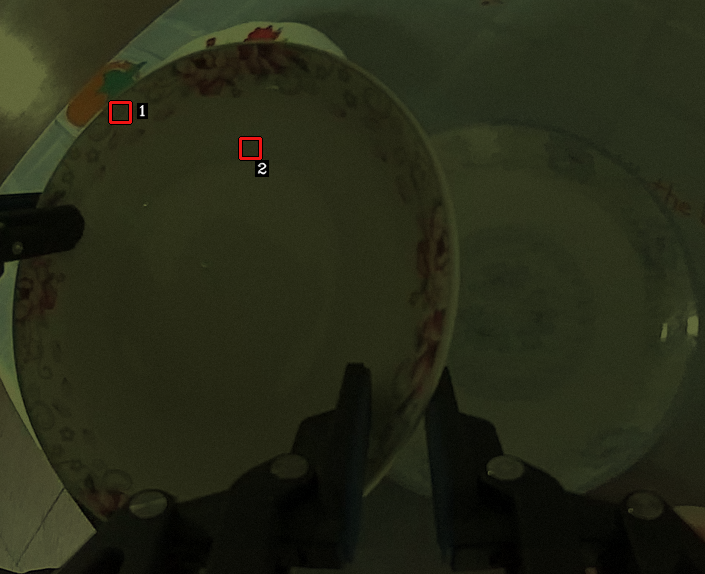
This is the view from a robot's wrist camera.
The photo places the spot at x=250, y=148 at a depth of 7 inches.
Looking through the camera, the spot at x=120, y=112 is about 6 inches away.
